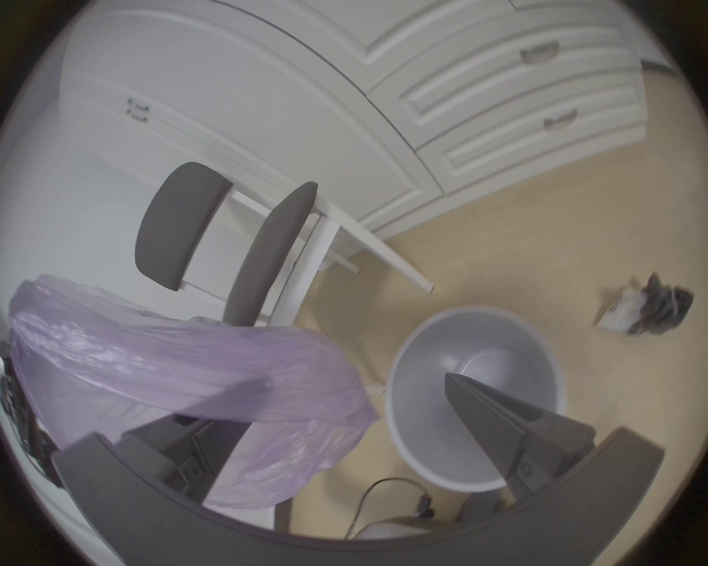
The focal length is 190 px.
Input: Which of the two, pixel x=246, y=233 or pixel x=400, y=206, is further from the camera?
Output: Pixel x=246, y=233
Input: closest to cam between pixel x=406, y=310 and pixel x=303, y=314?
Output: Pixel x=406, y=310
Input: i need the depth for pixel x=475, y=129
(Unit: cm)
Output: 33.2 centimetres
Input: How far is pixel x=385, y=219 away from pixel x=400, y=206, in cm?
Output: 7.7 centimetres
Input: Is it more than 99 centimetres from the camera to pixel x=218, y=154? Return a boolean.
Output: False
